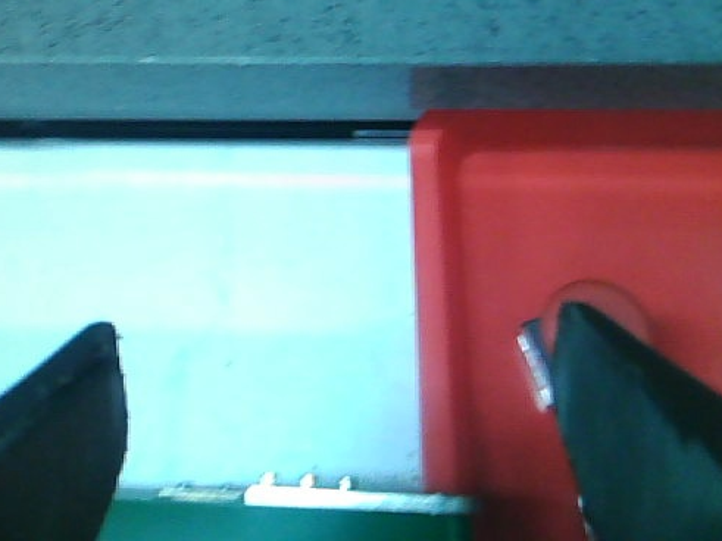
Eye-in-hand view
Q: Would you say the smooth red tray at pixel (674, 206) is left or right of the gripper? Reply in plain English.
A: For the smooth red tray, it's right.
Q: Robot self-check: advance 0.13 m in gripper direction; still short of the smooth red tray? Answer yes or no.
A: Yes.
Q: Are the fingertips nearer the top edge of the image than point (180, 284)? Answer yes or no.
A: No.
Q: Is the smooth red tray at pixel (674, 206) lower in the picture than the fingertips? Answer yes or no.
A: No.
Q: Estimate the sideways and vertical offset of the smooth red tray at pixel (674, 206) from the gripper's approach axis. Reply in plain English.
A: It's 0.160 m to the right and 0.068 m down.
